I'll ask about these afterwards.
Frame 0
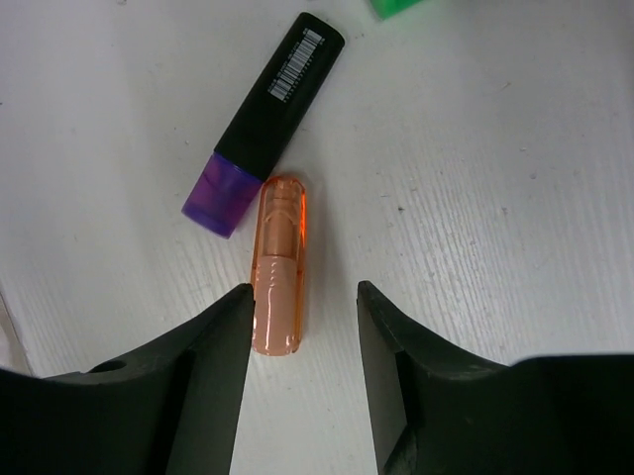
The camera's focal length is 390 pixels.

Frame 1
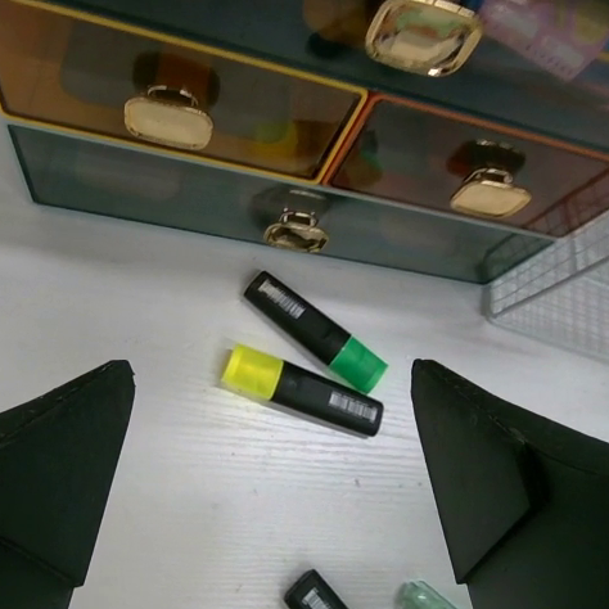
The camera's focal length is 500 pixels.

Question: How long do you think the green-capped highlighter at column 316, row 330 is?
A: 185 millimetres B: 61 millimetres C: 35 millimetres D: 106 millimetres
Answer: D: 106 millimetres

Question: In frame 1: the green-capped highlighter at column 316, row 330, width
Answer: 26 millimetres

